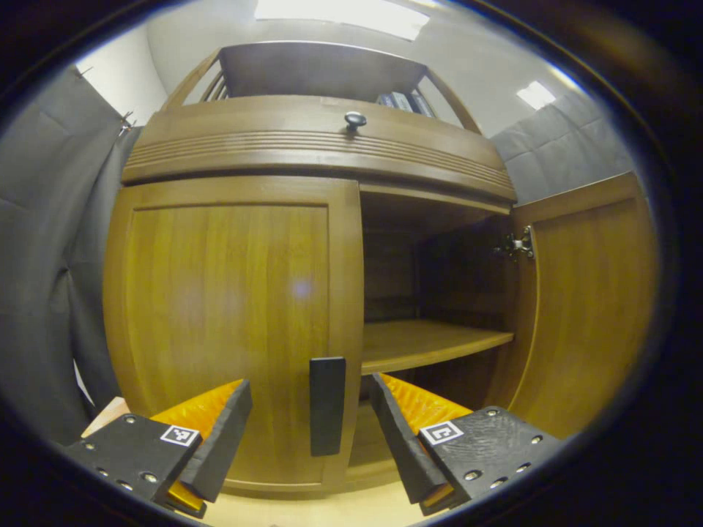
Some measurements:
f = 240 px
Need to know the nearer one: point <491, 326> or point <281, 350>. Point <281, 350>
Need to know the nearer one: point <248, 347> or point <172, 413>. Point <172, 413>
What depth would a depth sensor at the camera report for point <242, 227> (mm)? Roughly 202 mm
Camera distance of point <315, 318> (mm)? Roughly 218 mm
Please determine how far apart point <281, 350> and point <315, 318> are. Answer in mm. Roughly 49 mm
What depth does the camera see point <312, 331> at (mm)? Roughly 217 mm
